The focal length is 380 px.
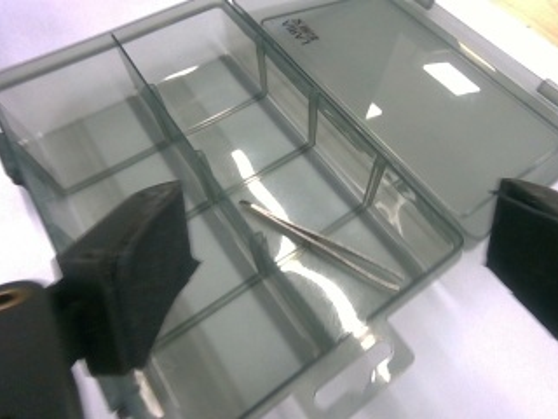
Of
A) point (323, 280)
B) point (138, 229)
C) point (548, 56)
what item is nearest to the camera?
point (138, 229)

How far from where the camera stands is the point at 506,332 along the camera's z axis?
164mm

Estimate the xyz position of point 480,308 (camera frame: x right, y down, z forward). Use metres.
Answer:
(0.095, 0.046, 0.170)

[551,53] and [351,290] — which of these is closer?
[351,290]

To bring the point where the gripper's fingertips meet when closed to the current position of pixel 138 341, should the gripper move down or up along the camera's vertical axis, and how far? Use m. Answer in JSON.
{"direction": "down", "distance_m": 0.018}

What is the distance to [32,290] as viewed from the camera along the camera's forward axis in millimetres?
69

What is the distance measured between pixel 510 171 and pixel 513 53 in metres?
0.109

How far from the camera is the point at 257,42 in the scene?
0.716 ft

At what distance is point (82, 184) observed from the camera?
0.210 metres

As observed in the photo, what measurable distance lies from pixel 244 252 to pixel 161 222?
0.345 feet

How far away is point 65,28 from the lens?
10.92 inches

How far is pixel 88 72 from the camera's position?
8.37 inches

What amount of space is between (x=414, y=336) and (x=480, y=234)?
0.064 meters

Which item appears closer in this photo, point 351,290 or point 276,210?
point 351,290

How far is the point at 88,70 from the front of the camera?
21.1cm

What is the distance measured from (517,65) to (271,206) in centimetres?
18.5

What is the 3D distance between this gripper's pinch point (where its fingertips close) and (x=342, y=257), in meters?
0.075

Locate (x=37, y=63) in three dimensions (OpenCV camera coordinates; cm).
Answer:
(-11.9, -7.2, 19.7)

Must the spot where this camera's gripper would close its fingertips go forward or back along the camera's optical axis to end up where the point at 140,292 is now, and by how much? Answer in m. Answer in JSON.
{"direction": "back", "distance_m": 0.038}

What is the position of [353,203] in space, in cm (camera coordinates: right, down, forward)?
(3.9, -0.3, 19.6)

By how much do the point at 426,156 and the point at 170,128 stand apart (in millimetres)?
141

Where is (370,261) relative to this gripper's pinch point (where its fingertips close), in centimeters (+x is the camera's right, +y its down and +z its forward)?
(2.6, 1.9, 7.0)

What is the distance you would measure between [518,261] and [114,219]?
0.290 ft

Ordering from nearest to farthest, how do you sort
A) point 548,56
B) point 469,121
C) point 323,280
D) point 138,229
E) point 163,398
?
1. point 138,229
2. point 163,398
3. point 323,280
4. point 469,121
5. point 548,56

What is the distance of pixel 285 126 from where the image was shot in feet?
0.734

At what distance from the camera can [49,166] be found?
216mm
